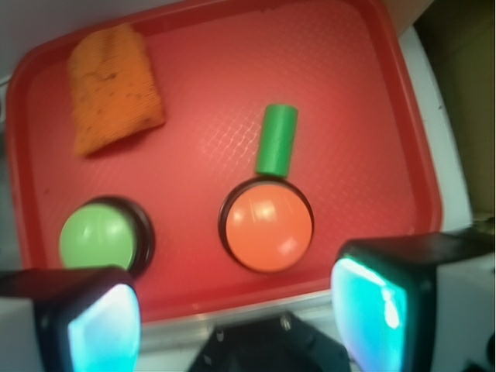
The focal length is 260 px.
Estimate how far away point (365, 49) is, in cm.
25.2
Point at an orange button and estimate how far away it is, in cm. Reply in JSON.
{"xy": [267, 224], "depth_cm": 21.4}
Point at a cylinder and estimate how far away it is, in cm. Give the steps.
Location: (277, 140)
Opposite edges: (271, 175), (282, 105)
Size in pixels = sqrt((282 - 271)^2 + (175 - 105)^2) = 71 px
Real size ≈ 6.3 cm
Depth = focal length * real size / size in pixels = 260 * 6.3 / 71 = 23.1 cm
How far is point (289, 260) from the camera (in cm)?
21.4
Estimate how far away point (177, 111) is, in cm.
25.3
